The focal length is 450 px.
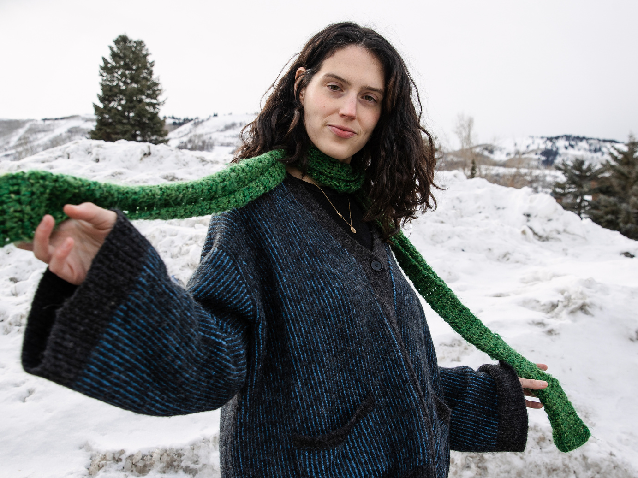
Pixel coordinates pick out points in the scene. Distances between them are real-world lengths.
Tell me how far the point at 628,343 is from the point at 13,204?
4.42m

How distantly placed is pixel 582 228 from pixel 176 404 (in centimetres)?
820

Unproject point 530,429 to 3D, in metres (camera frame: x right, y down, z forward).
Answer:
(1.34, 1.21, 2.78)

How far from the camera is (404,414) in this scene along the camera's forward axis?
3.91ft

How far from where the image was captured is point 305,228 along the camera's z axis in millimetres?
1197

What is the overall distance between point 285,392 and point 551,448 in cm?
243

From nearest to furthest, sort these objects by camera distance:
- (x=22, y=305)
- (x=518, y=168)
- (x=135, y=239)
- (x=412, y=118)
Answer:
(x=135, y=239) < (x=412, y=118) < (x=22, y=305) < (x=518, y=168)

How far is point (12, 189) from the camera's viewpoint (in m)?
0.75

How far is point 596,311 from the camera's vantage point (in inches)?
154

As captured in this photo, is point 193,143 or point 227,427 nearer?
point 227,427

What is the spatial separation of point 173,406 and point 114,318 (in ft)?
0.67

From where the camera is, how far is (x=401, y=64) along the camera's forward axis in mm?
1420

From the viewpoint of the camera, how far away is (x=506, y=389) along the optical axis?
1.53 metres

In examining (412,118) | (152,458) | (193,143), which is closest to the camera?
(412,118)

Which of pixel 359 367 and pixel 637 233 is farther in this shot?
pixel 637 233

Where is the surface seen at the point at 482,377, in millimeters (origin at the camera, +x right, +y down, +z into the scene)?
(579, 489, 1559)

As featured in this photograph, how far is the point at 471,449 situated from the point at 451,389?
239mm

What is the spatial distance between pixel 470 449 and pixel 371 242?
817 millimetres

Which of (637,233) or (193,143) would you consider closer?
(637,233)

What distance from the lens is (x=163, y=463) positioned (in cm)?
248

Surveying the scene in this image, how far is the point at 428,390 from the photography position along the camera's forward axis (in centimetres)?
130

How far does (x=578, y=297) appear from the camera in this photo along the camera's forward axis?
3.98 meters

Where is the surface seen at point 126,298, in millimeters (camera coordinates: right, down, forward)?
(-331, 101, 774)
